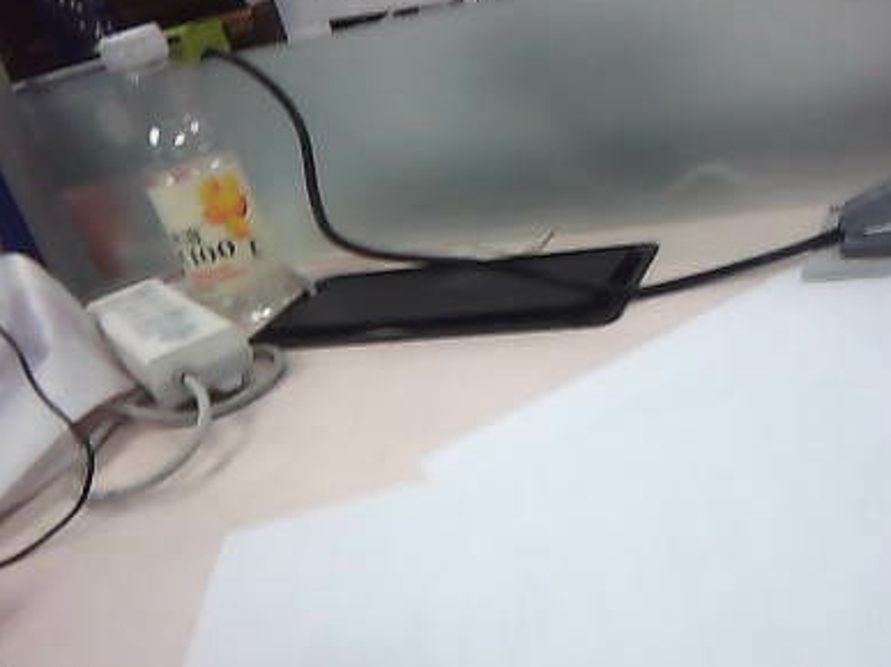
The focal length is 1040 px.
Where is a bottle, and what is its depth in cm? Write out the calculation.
Pixel: (199, 187)
Edge pixels: (150, 198), (233, 155)
Span in the image = sqrt((233 - 150)**2 + (198 - 155)**2) = 93 px
True span ~ 6.2 cm
Distance = focal length * true span / span in the image = 1040 * 6.2 / 93 = 69.3 cm
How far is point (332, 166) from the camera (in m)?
0.78
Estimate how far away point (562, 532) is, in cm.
42.3
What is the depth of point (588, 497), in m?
0.44
